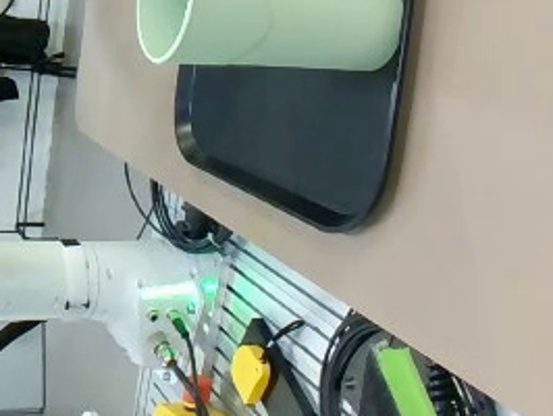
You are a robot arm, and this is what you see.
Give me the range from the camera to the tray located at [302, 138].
About 59.1 centimeters.

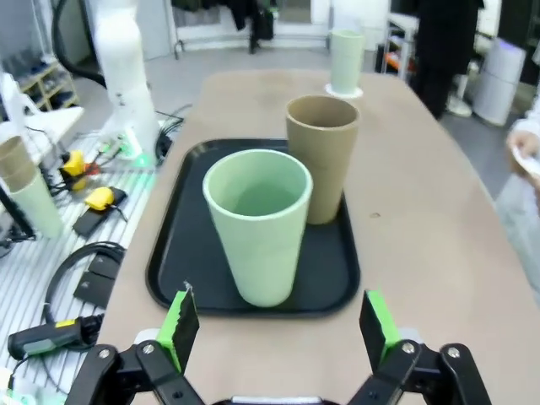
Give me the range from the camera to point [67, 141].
About 87.7 centimeters.

